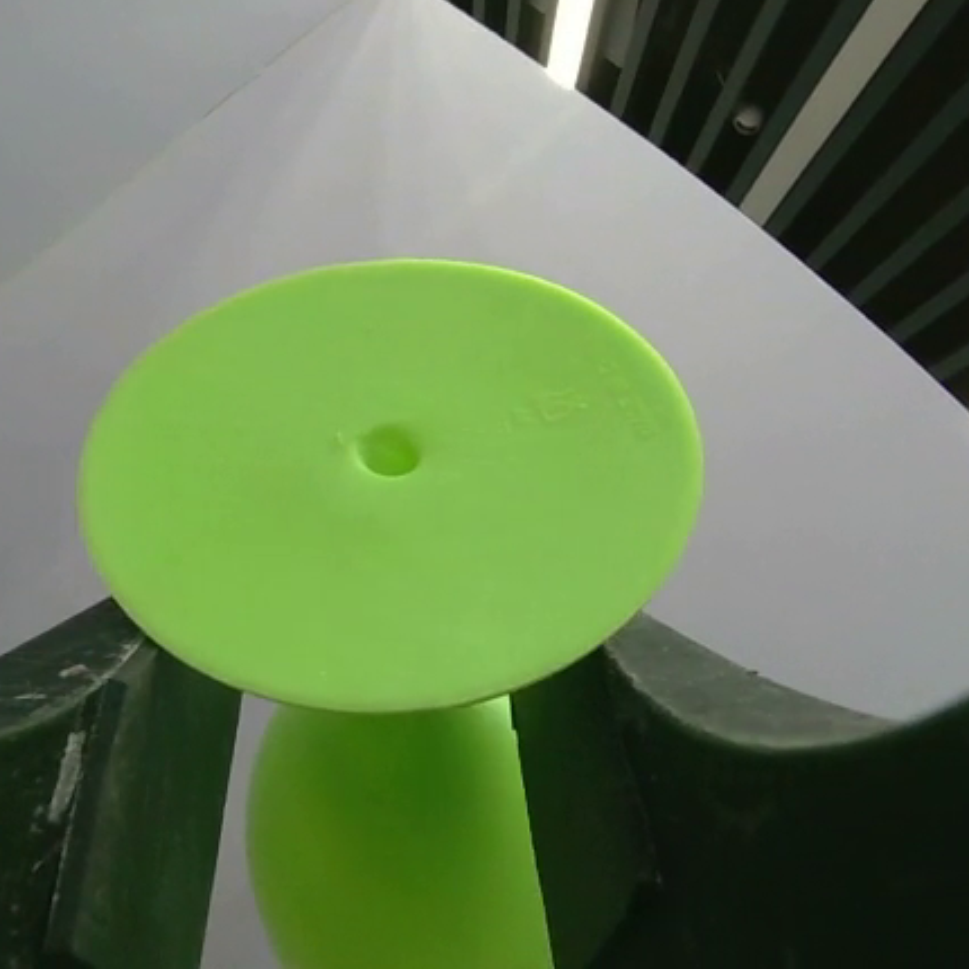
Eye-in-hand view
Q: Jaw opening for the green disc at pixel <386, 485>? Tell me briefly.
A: I'd say 7.3cm.
